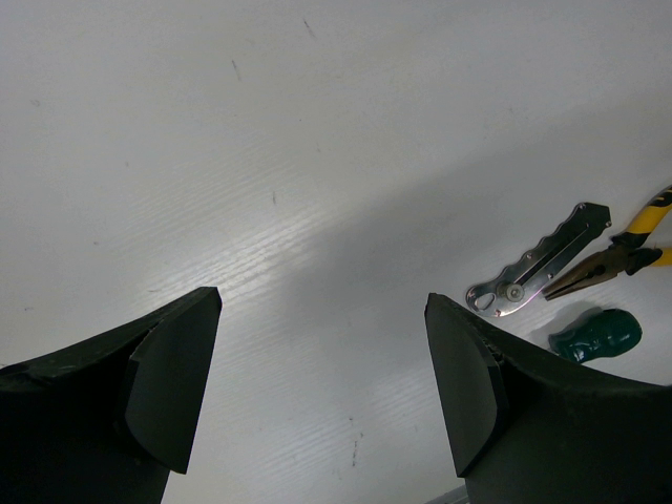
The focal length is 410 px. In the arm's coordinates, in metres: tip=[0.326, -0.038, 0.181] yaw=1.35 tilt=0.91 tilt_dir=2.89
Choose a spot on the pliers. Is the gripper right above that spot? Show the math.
Pliers: at (626, 256)
Spot straight below the gripper: (321, 282)
Gap right in the image ~ 0.237 m
Gap up in the image ~ 0.020 m
Image right, in the arm's axes = (cos(yaw), sin(yaw)) = (cos(1.35), sin(1.35)) = (0.219, 0.976)
Image up, in the arm's axes = (-sin(yaw), cos(yaw)) = (-0.976, 0.219)
Move = gap right * image right + gap up * image up = 0.237 * (0.219, 0.976) + 0.020 * (-0.976, 0.219) = (0.032, 0.236) m
New position = tip + move = (0.326, -0.038) + (0.032, 0.236) = (0.358, 0.198) m
Distance to move = sqrt(0.032**2 + 0.236**2) = 0.238 m
Lined up (within 0.02 m)? 0.238 >= 0.02, so no
